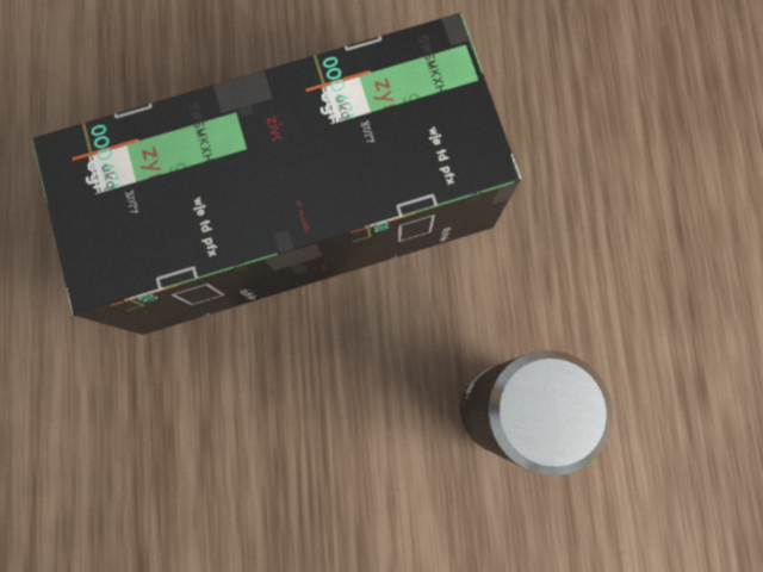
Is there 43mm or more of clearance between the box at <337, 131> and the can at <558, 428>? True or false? True.
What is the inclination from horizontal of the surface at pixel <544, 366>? 1°.
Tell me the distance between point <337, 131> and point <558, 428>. 181mm.
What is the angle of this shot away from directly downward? 10°.
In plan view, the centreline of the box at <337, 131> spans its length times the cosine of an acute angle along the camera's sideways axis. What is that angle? 17°.
